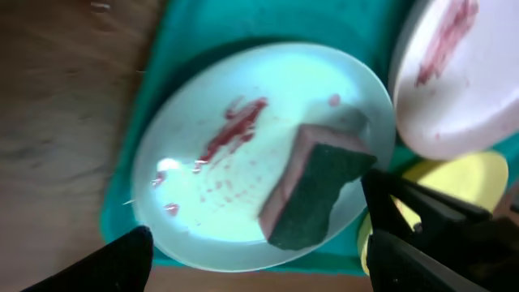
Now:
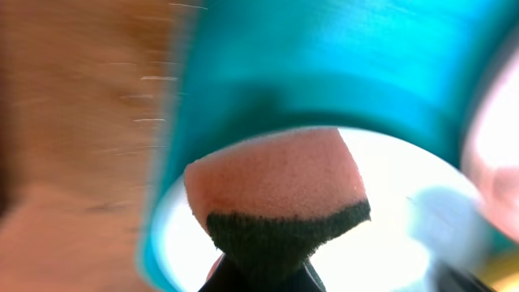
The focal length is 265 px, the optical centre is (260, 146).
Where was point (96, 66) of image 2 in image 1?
out of view
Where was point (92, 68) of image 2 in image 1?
out of view
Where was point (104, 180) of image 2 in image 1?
[65, 104]
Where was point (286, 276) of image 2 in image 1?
on the gripper
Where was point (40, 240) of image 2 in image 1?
out of view
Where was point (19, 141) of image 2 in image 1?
out of view
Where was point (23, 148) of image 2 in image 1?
out of view
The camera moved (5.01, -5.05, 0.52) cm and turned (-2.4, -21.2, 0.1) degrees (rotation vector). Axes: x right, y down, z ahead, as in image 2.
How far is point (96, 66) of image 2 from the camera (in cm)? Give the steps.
In image 1: out of view, so can't triangulate
Estimated depth ≈ 12.6 cm
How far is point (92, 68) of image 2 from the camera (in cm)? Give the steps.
In image 1: out of view, so can't triangulate
Estimated depth ≈ 12.7 cm
